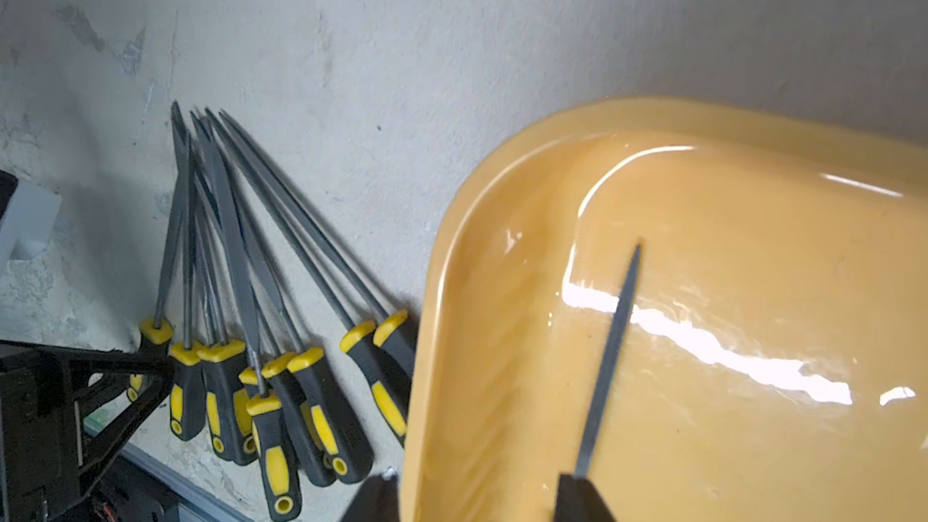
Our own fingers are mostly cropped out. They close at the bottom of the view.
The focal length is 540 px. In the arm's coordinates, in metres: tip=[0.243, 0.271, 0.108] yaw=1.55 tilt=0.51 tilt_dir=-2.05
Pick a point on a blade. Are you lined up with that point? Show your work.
Blade: at (630, 280)
Going straight down, the gripper lands at: (608, 307)
Gap right in the image ≈ 0.007 m
Gap up in the image ≈ 0.011 m
Image right, in the arm's axes = (cos(yaw), sin(yaw)) = (cos(1.55), sin(1.55)) = (0.021, 1.000)
Image up, in the arm's axes = (-sin(yaw), cos(yaw)) = (-1.000, 0.021)
Move = gap right × image right + gap up × image up = 0.007 × (0.021, 1.000) + 0.011 × (-1.000, 0.021) = (-0.011, 0.007) m
Goal = tip + move = (0.243, 0.271) + (-0.011, 0.007) = (0.232, 0.278) m
Length of the move = √((-0.011)² + 0.007²) = 0.013 m
Lined up (within 0.02 m)? 0.013 < 0.02, so yes
